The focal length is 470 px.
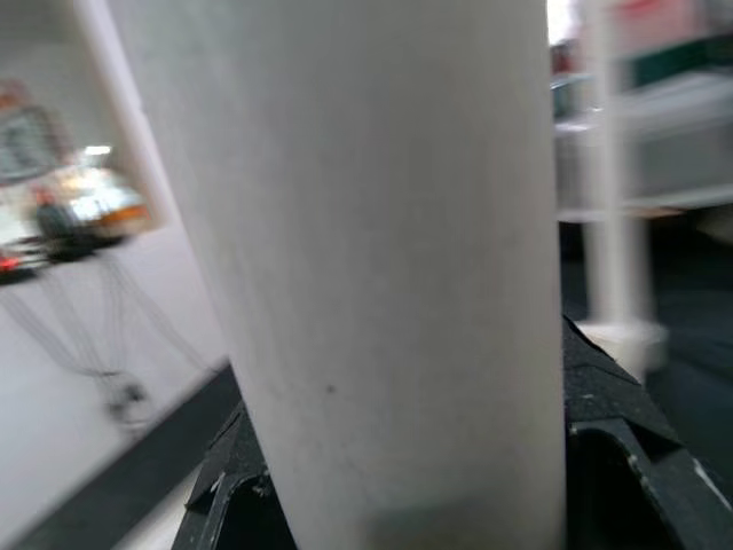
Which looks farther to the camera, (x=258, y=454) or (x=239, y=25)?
(x=258, y=454)

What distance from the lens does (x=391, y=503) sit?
5.5 centimetres

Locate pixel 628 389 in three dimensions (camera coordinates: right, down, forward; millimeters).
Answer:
(38, 17, 66)

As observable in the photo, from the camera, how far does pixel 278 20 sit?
43 millimetres

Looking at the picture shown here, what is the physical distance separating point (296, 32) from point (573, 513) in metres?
0.07

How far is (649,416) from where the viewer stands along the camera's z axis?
6.1 cm

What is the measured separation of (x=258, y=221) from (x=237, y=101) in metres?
0.01

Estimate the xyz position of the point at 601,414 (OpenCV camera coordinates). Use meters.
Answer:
(0.031, 0.019, 0.061)

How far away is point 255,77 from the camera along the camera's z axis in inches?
1.76

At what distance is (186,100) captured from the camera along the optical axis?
0.05 meters

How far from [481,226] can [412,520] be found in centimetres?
3.6

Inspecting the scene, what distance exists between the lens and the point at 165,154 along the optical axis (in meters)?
0.06

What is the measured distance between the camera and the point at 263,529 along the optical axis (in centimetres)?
6.2

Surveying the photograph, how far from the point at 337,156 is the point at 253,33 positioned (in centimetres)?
1.4

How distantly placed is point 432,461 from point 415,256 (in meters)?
0.02

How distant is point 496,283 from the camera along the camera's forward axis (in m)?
0.05

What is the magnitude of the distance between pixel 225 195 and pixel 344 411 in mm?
27

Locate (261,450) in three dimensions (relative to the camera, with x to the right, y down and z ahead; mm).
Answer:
(-14, 25, 63)

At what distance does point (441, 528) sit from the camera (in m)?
0.06
